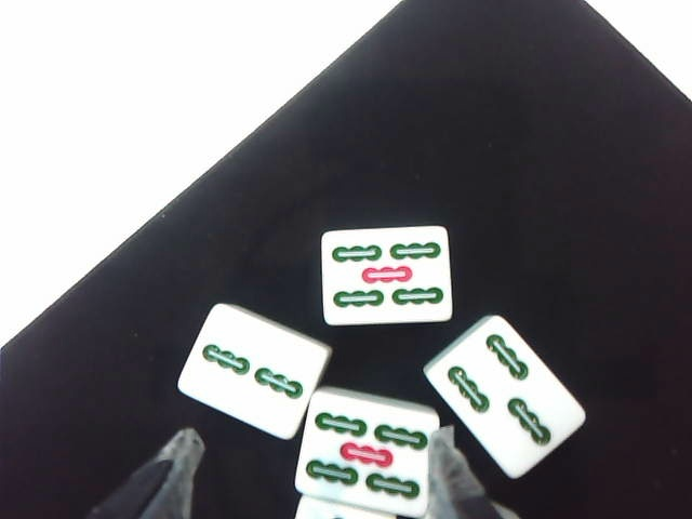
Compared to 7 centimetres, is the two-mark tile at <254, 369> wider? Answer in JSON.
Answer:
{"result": false}
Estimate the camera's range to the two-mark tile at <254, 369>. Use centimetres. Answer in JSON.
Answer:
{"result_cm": 17}
